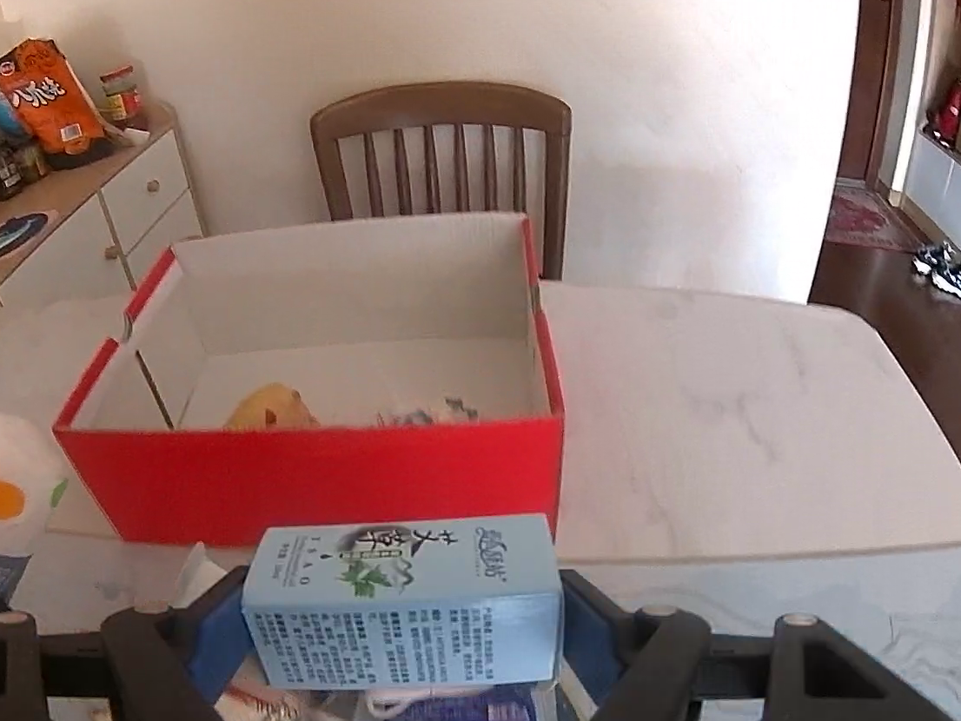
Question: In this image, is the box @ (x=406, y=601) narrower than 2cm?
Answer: no

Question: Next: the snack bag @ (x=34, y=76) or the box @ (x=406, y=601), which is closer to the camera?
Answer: the box

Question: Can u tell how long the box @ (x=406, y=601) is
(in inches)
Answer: 2.5in

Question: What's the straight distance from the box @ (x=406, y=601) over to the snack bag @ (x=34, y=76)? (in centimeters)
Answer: 112.8cm

